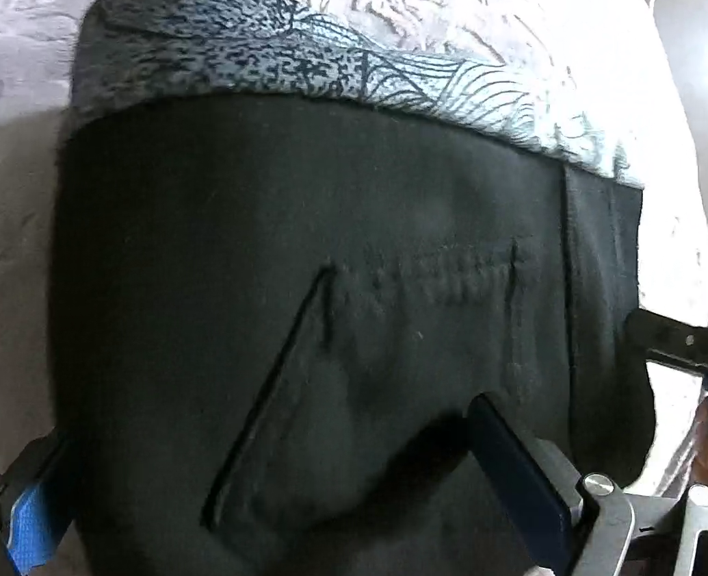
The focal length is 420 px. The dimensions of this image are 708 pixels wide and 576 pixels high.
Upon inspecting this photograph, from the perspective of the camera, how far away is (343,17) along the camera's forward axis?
0.119 m

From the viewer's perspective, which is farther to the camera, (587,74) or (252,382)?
(587,74)

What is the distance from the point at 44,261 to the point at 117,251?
31mm

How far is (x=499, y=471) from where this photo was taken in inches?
3.44

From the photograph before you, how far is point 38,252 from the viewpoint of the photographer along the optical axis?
0.082 meters

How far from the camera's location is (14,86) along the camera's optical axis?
7.1 cm

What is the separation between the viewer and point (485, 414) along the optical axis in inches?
3.77

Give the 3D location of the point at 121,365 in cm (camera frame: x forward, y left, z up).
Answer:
(7.0, 4.3, -1.5)

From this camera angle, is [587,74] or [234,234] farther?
[587,74]

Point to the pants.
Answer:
[322,298]

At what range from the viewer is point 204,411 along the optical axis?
0.075 meters

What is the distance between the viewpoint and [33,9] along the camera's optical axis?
6.9 cm

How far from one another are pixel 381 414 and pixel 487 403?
26 mm

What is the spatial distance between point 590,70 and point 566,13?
0.142 ft

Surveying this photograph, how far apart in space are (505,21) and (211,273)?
186 millimetres

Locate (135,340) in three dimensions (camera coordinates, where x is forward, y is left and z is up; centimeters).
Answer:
(7.1, 4.0, -1.0)

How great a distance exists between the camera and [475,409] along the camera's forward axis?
99 mm
